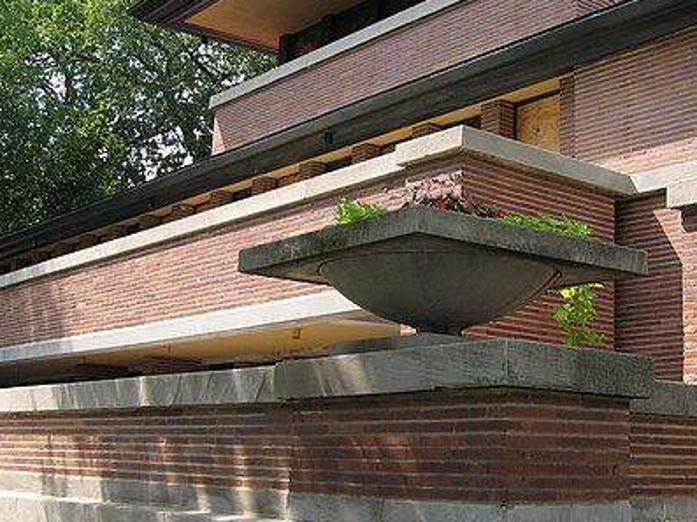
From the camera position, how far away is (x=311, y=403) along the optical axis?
7.45 m

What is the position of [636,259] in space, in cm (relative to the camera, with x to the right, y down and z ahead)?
(201, -1, 763)

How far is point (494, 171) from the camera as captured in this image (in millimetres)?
11753

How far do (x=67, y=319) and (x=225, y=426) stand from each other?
11853 mm

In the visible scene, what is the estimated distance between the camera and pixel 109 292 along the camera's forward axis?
1833 cm

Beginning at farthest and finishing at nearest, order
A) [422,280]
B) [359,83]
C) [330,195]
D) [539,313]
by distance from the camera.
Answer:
[359,83], [330,195], [539,313], [422,280]

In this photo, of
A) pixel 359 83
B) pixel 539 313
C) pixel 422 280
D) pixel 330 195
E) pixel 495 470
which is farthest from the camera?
pixel 359 83

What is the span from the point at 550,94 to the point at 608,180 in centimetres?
276

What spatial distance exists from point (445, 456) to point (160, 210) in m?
16.7

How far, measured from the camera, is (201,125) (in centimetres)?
3624

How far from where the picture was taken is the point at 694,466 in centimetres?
853

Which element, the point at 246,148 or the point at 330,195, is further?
the point at 246,148

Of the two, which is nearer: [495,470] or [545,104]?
[495,470]

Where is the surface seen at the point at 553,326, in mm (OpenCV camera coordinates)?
(2171, 688, 11651)

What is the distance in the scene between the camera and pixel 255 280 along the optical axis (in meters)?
14.8

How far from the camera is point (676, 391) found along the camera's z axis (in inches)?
328

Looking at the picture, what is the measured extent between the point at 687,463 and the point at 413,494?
2.97 meters

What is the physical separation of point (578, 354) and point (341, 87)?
533 inches

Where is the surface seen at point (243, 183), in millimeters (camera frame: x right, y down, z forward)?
(-1890, -1407, 20414)

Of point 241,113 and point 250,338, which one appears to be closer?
point 250,338

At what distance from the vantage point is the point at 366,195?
1326 cm

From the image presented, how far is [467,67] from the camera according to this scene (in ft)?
49.3

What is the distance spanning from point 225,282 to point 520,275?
8.68 m
